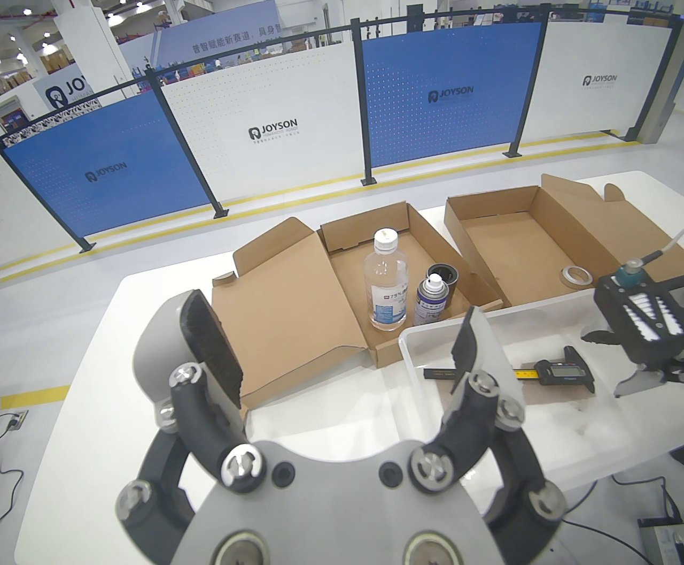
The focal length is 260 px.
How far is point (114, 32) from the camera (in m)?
1.55
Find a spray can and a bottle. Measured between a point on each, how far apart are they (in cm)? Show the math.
Spray can: pixel (433, 291), depth: about 36.3 cm
Bottle: pixel (386, 267), depth: about 35.0 cm
Offset across the image: about 7.7 cm
Depth offset = 36.3 - 35.0 = 1.3 cm
Distance = sqrt(offset across the image^2 + depth offset^2) = sqrt(7.7^2 + 1.3^2) = 7.8 cm
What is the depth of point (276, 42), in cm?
171.8
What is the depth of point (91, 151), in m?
1.93
